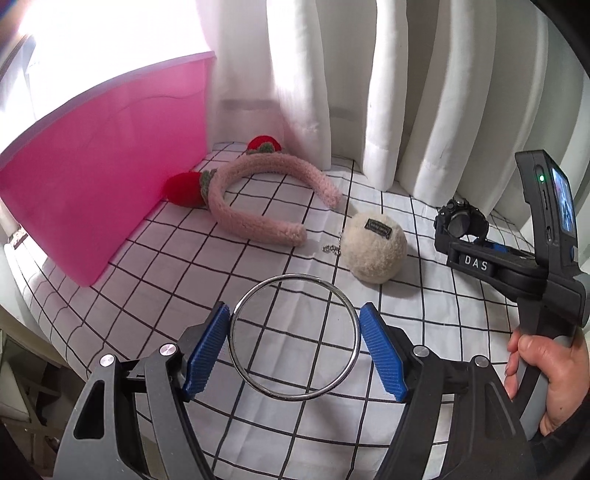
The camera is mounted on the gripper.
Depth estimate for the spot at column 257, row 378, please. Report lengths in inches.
It's 6.1in away.
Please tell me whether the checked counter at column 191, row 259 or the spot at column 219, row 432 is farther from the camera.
The checked counter at column 191, row 259.
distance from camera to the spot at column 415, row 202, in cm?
31.1cm from the camera.
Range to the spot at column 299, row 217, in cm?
Maybe 27.2cm.
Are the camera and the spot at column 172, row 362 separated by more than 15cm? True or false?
false
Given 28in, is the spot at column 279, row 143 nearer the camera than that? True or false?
true
